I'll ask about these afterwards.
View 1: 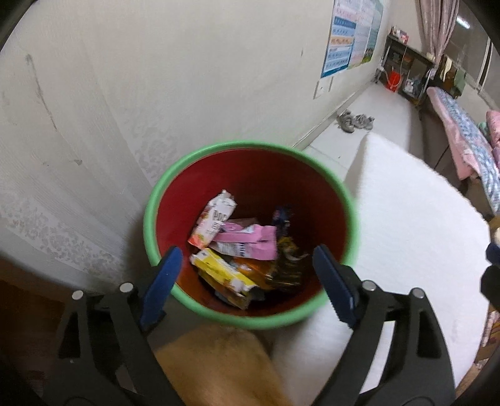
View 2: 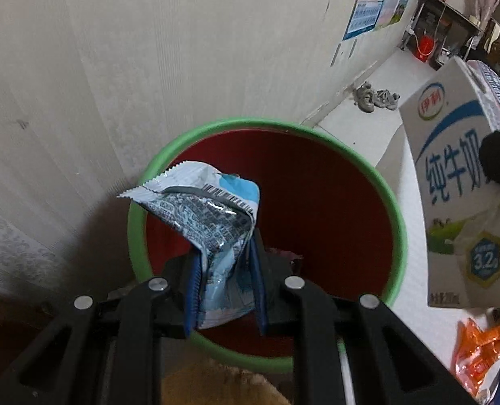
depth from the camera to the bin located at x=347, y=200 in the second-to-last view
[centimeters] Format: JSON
{"value_cm": 20.7}
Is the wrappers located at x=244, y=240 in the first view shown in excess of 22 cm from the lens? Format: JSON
{"value": true}
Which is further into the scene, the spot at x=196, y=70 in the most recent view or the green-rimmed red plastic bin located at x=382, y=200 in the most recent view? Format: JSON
{"value": "spot at x=196, y=70 in the most recent view"}
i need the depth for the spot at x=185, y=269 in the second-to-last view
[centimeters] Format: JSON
{"value_cm": 26.7}
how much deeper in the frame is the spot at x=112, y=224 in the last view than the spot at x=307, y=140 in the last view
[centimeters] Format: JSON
{"value_cm": 12.0}
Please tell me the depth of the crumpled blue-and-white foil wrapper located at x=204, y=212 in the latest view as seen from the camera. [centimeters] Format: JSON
{"value_cm": 10.9}
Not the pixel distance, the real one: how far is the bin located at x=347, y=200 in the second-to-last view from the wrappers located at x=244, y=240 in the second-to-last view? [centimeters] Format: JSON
{"value_cm": 15.6}
